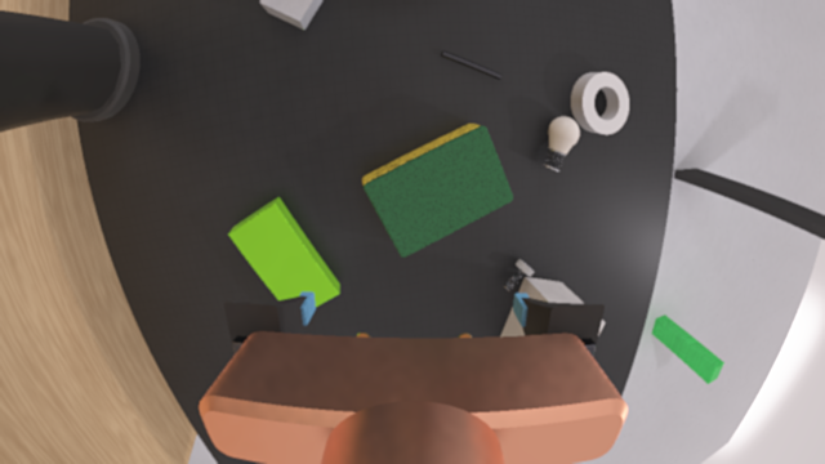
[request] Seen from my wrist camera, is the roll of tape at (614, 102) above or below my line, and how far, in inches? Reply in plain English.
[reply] The gripper's vertical error to the roll of tape, expressed in its own frame, is 4.6 inches up.
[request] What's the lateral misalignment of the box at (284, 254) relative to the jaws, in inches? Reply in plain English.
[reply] The lateral move that lines the hand up with the box at (284, 254) is 4.2 inches to the left.
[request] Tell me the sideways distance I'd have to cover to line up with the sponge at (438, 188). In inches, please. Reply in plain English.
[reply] The horizontal offset in the image from the tool tip to the sponge at (438, 188) is 0.7 inches to the right.
